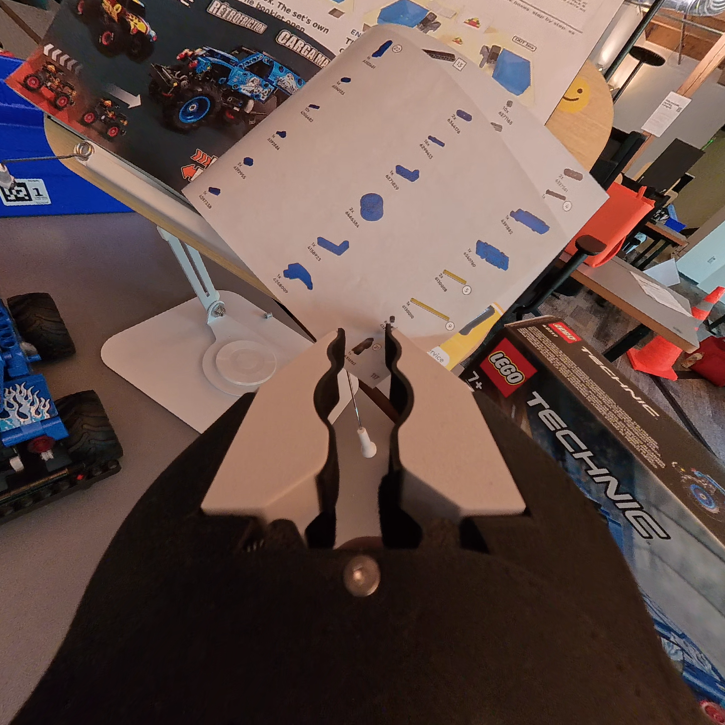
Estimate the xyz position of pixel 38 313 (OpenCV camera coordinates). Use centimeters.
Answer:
(-25.5, -3.9, 24.6)

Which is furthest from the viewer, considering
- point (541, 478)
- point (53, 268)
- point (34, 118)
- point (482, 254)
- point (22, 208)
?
point (34, 118)

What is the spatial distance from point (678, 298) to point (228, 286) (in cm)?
202.2

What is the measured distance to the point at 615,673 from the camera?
0.132 feet

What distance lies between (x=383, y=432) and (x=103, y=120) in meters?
0.332

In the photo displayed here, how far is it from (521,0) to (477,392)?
278 mm

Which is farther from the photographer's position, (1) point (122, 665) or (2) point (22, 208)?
(2) point (22, 208)

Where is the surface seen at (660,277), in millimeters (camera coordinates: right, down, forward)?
(2760, -797, 2848)

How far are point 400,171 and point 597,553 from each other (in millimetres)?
154

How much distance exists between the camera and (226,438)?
0.078 metres

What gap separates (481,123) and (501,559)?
177 mm

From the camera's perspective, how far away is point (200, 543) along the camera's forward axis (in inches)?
2.26

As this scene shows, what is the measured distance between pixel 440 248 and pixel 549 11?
0.204 m

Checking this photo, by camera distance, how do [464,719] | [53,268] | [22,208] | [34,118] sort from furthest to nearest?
[34,118] → [22,208] → [53,268] → [464,719]

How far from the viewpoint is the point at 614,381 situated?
0.200 meters

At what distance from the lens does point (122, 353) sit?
302mm

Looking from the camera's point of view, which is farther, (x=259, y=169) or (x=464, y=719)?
(x=259, y=169)

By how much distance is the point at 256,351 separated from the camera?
349 millimetres

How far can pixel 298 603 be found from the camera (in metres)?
0.047

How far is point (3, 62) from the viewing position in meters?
0.406

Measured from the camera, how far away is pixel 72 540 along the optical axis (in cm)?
20.8

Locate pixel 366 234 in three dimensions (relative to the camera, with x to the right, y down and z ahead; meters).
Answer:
(0.002, -0.060, 0.145)

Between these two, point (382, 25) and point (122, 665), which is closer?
point (122, 665)
